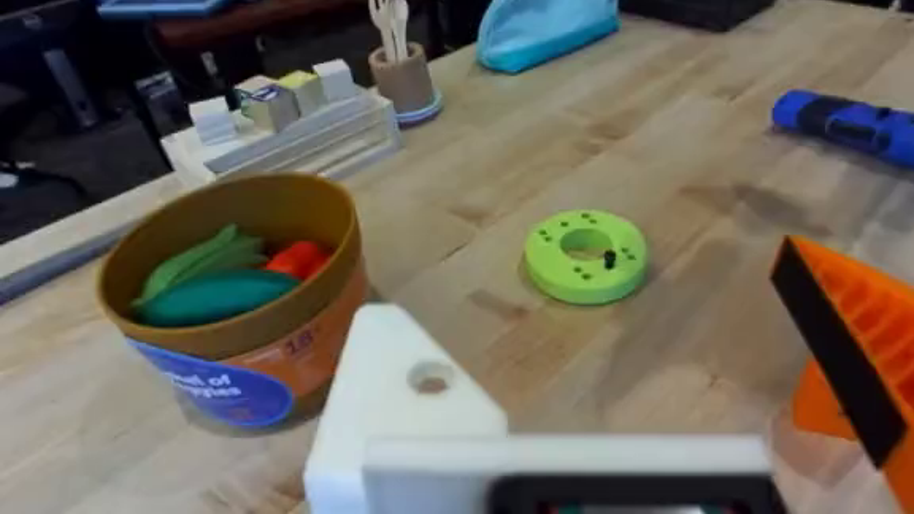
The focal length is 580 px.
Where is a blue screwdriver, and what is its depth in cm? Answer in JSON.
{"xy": [897, 138], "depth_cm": 48.2}
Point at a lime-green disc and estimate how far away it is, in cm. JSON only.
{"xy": [587, 254], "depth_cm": 43.5}
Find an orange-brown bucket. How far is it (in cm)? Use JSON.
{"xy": [240, 308], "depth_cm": 28.8}
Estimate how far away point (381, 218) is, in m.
0.496
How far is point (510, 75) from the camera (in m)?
0.710
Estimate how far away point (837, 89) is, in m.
0.624
